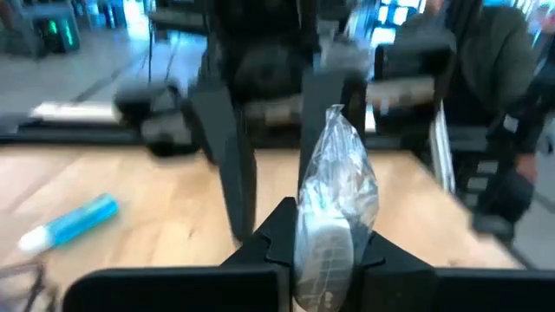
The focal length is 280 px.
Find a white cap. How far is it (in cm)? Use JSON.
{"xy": [35, 243], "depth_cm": 27.4}
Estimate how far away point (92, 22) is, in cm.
446.1
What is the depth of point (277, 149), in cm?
50.2
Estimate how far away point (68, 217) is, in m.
0.299
